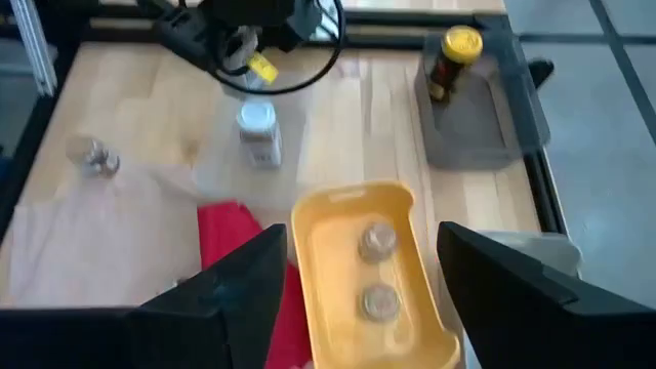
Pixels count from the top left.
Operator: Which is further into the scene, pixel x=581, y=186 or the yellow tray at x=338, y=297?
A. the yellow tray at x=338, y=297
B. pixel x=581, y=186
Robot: B. pixel x=581, y=186
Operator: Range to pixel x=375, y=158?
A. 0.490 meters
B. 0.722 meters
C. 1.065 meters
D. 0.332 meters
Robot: A. 0.490 meters
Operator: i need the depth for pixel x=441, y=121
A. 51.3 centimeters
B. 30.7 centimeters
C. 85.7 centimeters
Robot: A. 51.3 centimeters
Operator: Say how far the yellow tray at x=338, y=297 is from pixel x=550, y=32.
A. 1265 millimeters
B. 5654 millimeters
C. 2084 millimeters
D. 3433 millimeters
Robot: C. 2084 millimeters
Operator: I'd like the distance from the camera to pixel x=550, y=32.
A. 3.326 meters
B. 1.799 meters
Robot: B. 1.799 meters
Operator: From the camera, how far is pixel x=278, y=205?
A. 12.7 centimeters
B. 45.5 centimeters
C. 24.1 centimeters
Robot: B. 45.5 centimeters
